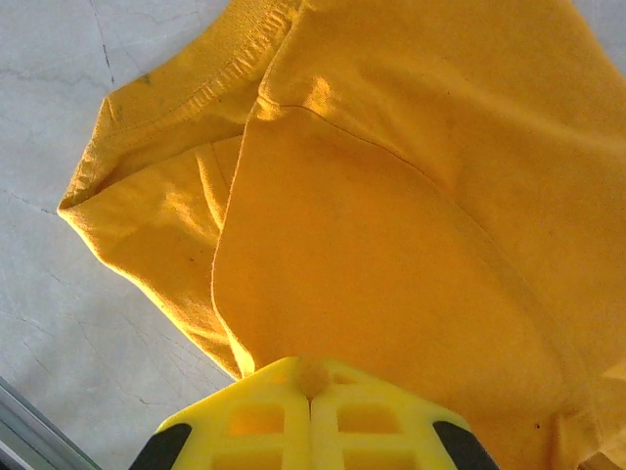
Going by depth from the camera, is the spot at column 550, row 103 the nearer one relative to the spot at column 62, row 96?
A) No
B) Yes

B

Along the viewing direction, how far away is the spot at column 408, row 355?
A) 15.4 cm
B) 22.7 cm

A

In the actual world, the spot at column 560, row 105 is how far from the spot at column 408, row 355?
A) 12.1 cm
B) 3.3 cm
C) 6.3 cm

A

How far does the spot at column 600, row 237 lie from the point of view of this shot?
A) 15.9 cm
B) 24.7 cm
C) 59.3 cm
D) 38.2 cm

A

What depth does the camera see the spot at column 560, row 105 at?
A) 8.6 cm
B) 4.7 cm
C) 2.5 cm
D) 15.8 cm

D

